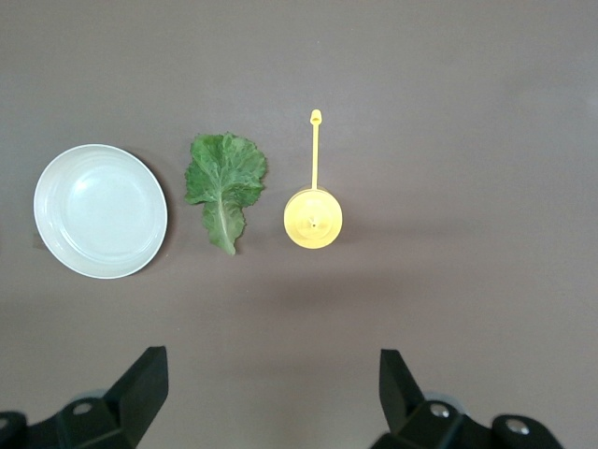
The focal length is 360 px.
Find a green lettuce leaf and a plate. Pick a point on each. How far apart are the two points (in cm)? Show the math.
Green lettuce leaf: pixel (225, 172), depth ≈ 52.0 cm
Plate: pixel (100, 212), depth ≈ 54.5 cm
Difference in the image plane ≈ 20.4 cm
Depth difference = 54.5 − 52.0 = 2.5 cm
Distance = √(difference in the image plane² + depth difference²) = √(20.4² + 2.5²) = 20.6 cm
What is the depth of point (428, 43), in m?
0.502
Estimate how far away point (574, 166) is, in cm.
52.1
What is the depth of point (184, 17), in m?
0.506
